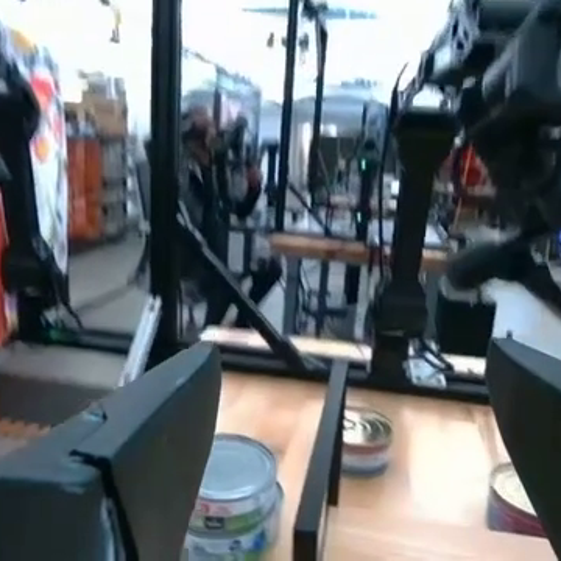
**Question:** How should the jaws travel relative to themselves to get to the can near x=236, y=497? Report lengths in inches.
**Answer:** left: 2.4 inches, then down: 9.0 inches, then forward: 7.9 inches

**Question:** Lateral shift needed to align the end effector with the tin near x=513, y=519? Report lengths in inches.
**Answer:** right: 7.2 inches

**Question:** What is the remaining forward travel for the fingers to reach the tin near x=513, y=519? Report lengths in inches.
**Answer:** 10.4 inches

**Question:** image from the wrist: is it up or down to get on the tin near x=513, y=519
**Answer:** down

